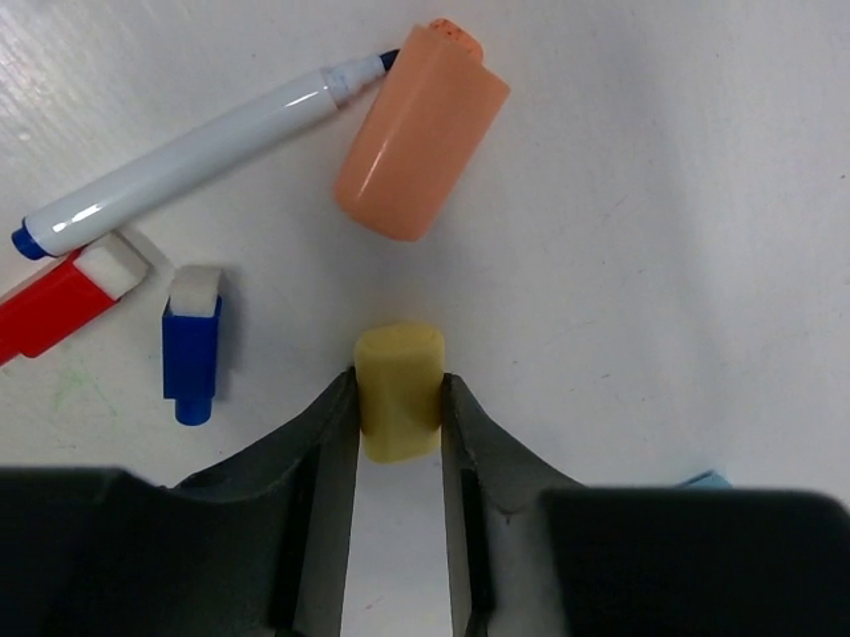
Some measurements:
When the orange cap at [438, 102] is pulled away from the red cap at [84, 284], which side of the orange cap at [438, 102] goes first, right or left?

right

Suppose the red cap at [84, 284] gets flicked horizontally so it leaves the picture as soon as possible. Does it go left or right?

left

If I tell you to grab whichever is farther left in the image, which do you take, the dark blue cap at [21, 239] or the orange cap at [438, 102]?

the dark blue cap

